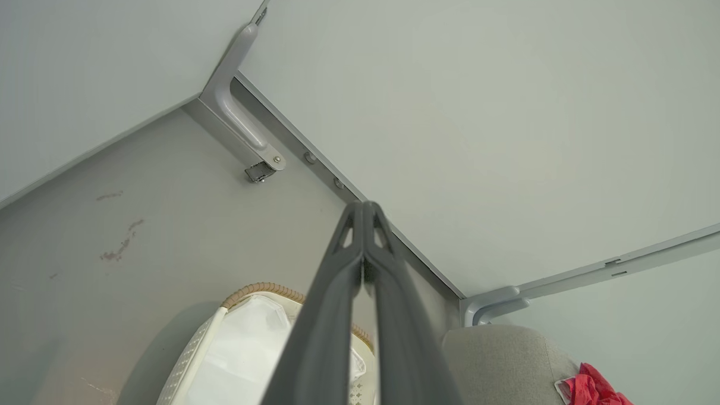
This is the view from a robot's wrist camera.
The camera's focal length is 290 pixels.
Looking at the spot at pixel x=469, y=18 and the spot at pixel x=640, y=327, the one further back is the spot at pixel x=640, y=327.
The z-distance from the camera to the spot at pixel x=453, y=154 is twenty-five inches.
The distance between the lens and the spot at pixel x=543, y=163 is twenty-four inches.
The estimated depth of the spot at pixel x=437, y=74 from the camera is twenty-one inches.
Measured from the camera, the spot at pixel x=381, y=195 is thirty inches away.
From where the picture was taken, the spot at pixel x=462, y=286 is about thirty-six inches away.
